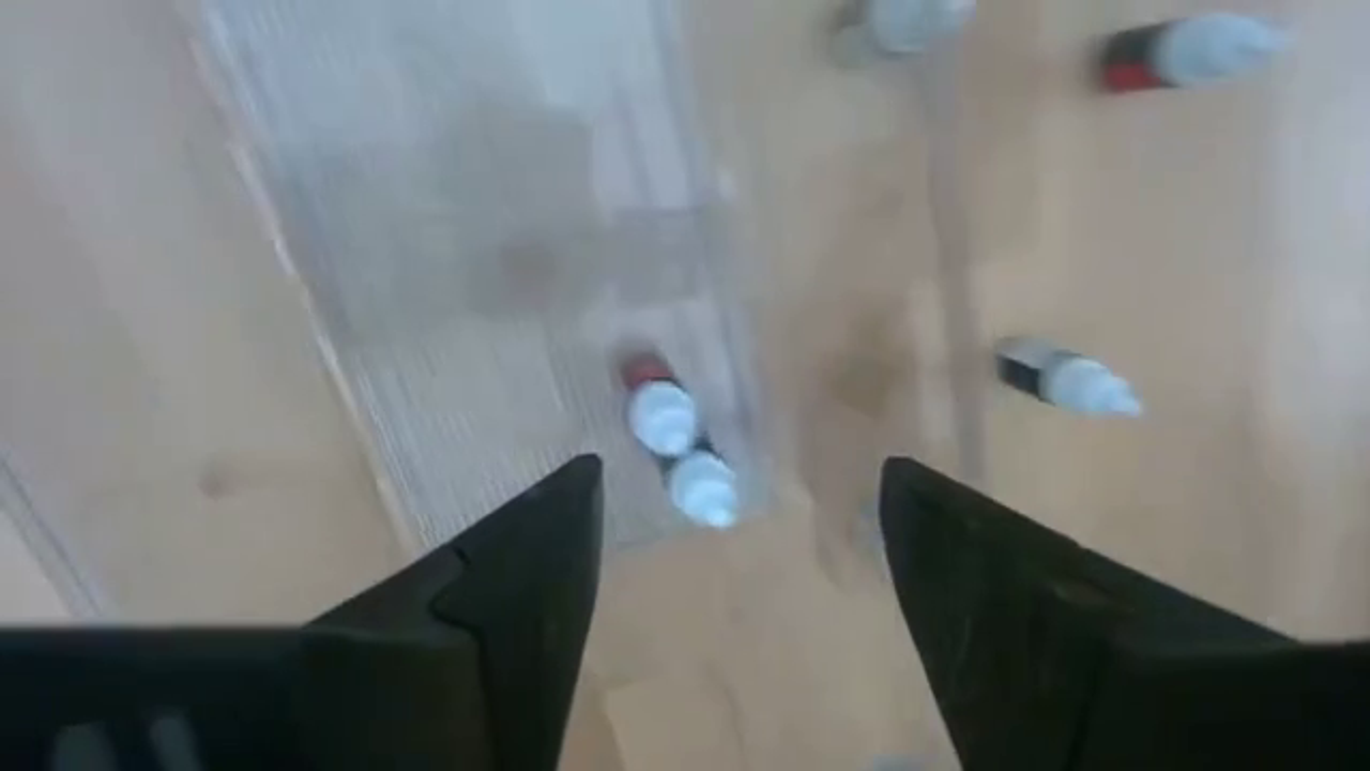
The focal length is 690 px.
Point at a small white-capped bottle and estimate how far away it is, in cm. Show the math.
Location: (1058, 375)
Edge pixels: (999, 354), (1141, 407)
Size in pixels = sqrt((1141 - 999)**2 + (407 - 354)**2) = 152 px
Physical size ~ 4.9 cm
Depth = focal length * physical size / size in pixels = 690 * 4.9 / 152 = 22.2 cm
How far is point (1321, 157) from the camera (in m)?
0.250
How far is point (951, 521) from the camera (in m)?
0.082
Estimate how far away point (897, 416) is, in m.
0.246
